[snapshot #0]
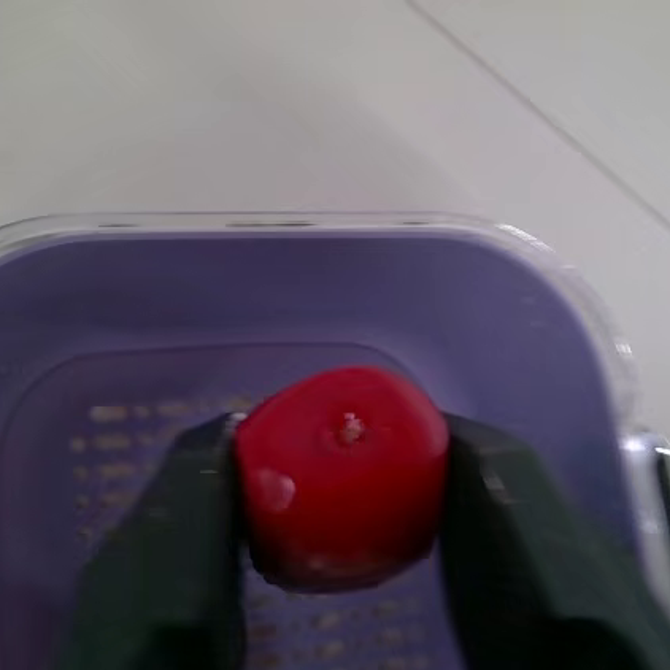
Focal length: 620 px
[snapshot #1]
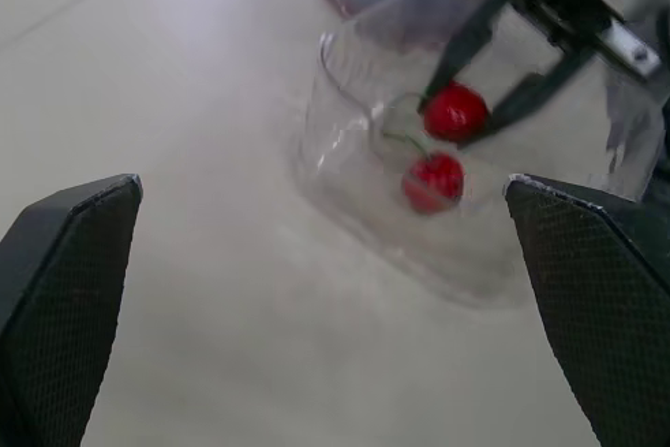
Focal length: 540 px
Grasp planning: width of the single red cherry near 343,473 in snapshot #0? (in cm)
2.6
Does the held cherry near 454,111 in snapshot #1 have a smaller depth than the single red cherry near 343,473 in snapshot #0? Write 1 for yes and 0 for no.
0
